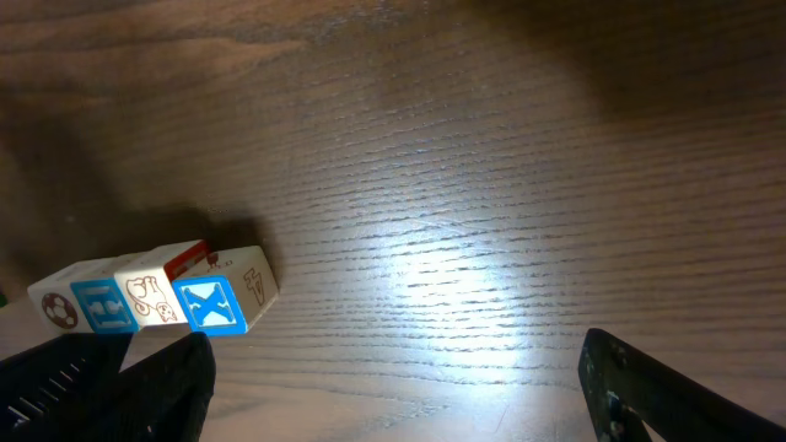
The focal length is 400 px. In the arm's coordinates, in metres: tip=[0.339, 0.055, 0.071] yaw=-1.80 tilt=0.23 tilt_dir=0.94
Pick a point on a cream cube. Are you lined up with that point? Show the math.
Cream cube: at (227, 289)
Going straight down, the gripper lands at: (430, 238)
Error right in the picture: about -0.082 m
Error up in the picture: about -0.020 m
Picture right, in the arm's axes = (cos(yaw), sin(yaw)) = (cos(-1.80), sin(-1.80)) = (-0.227, -0.974)
Picture up, in the arm's axes = (-sin(yaw), cos(yaw)) = (0.974, -0.227)
Move = error right * picture right + error up * picture up = -0.082 * (-0.227, -0.974) + (-0.020) * (0.974, -0.227) = (-0.001, 0.084) m
Target = tip + move = (0.339, 0.055) + (-0.001, 0.084) = (0.338, 0.139) m
Length of the move = sqrt((-0.001)^2 + 0.084^2) = 0.084 m
Lined up (within 0.02 m)? 0.084 >= 0.02, so no
